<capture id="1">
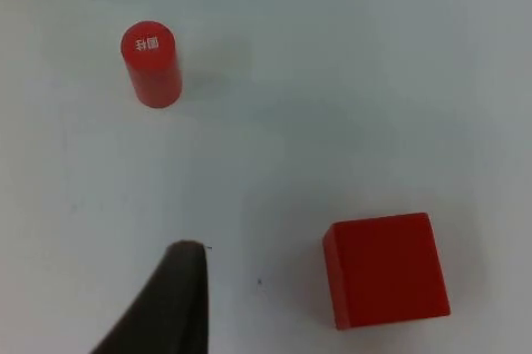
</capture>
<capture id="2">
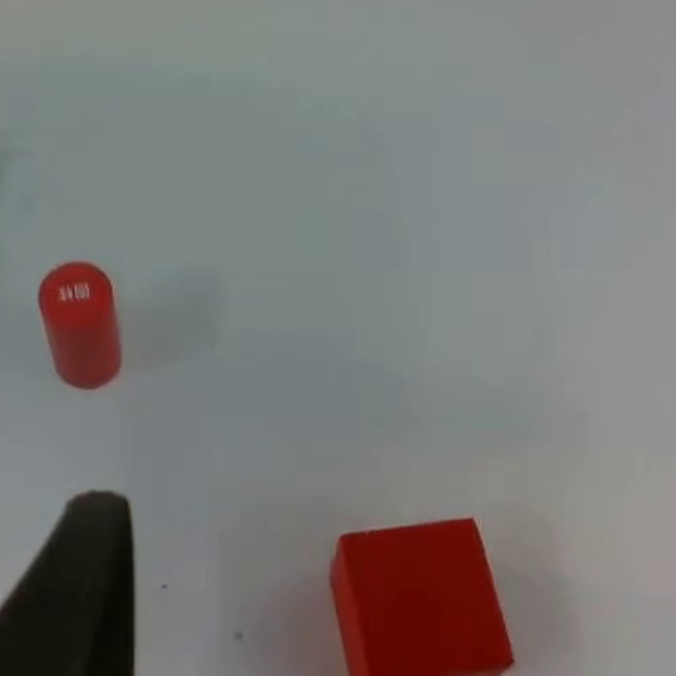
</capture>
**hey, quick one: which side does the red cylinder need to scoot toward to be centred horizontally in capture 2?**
right

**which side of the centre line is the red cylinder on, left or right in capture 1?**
left

